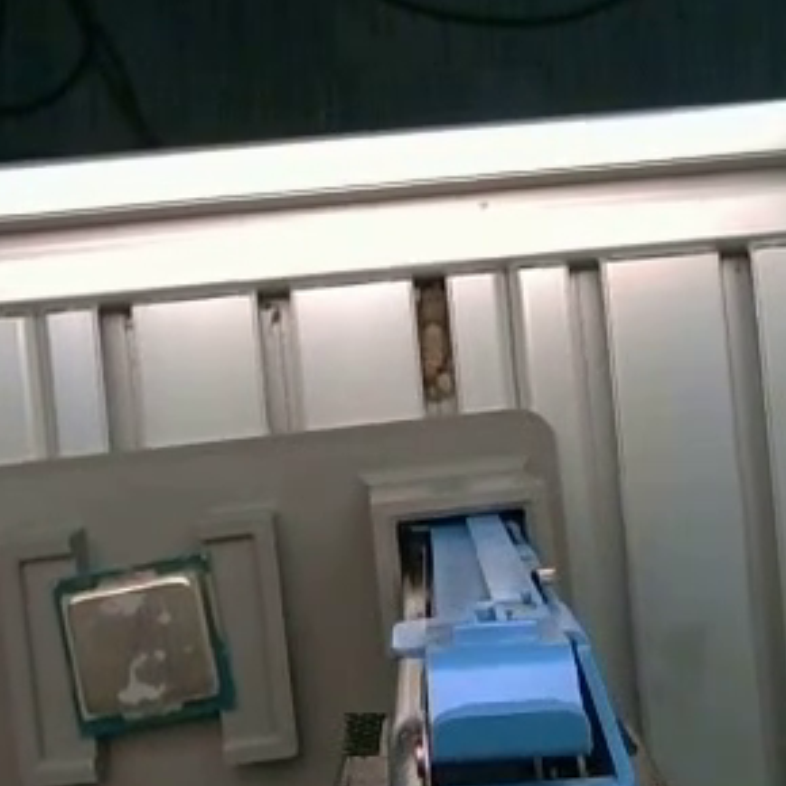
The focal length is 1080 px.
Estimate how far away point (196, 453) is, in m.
0.27
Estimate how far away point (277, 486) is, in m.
0.27
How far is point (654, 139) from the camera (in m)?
0.28
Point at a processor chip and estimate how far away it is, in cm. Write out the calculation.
Location: (139, 627)
Opposite edges: (129, 570), (157, 721)
Span in pixels = √((157 − 129)² + (721 − 570)²) = 154 px
True span ≈ 3.6 cm
Distance from the camera = focal length × true span ÷ span in pixels = 1080 × 3.6 ÷ 154 = 25.2 cm
